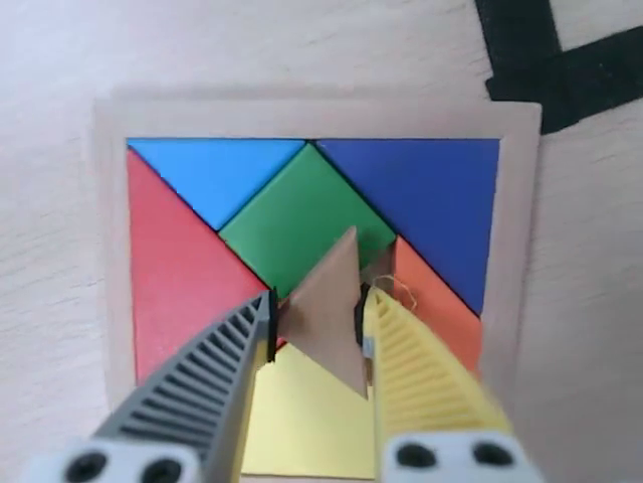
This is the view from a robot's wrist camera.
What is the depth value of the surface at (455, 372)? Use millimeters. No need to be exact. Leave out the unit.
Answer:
94
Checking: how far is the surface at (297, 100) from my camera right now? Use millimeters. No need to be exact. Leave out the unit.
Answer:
127
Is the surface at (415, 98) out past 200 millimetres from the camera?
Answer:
No
